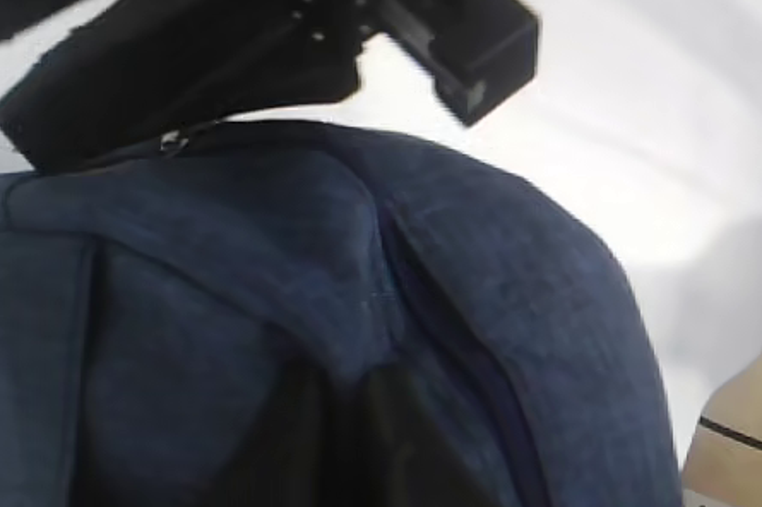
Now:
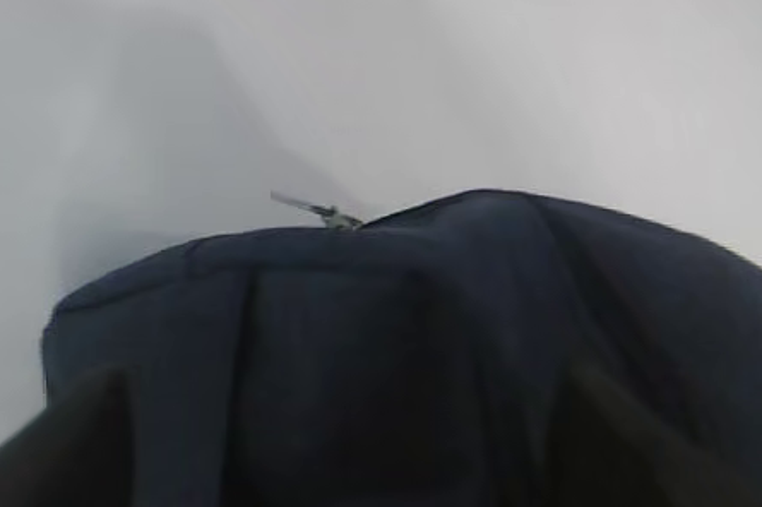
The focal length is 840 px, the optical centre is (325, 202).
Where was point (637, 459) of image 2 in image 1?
on the gripper
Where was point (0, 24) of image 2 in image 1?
out of view
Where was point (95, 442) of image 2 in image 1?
on the gripper
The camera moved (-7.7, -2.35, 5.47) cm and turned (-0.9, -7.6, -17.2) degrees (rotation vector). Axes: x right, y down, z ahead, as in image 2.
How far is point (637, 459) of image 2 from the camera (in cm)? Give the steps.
Same point in image 1: it moves with the camera, so can't triangulate
Depth ≈ 9.1 cm
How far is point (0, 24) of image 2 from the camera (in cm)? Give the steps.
Same point in image 1: out of view, so can't triangulate
Depth ≈ 31.4 cm
